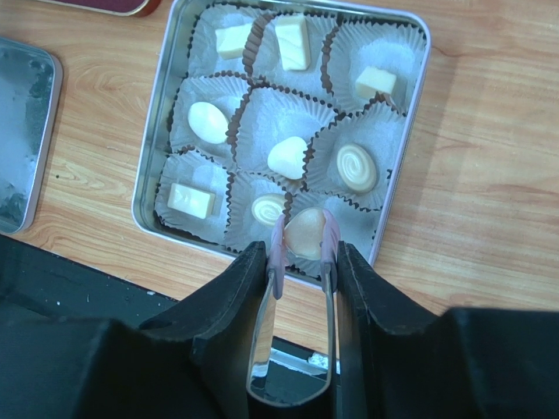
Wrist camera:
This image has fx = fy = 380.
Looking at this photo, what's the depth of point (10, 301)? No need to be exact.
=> 40 cm
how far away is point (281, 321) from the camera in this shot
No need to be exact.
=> 31 cm
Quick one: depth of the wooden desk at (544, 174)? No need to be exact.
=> 25 cm
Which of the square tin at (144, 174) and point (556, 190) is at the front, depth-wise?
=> point (556, 190)
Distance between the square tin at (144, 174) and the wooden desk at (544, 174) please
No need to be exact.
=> 29 cm
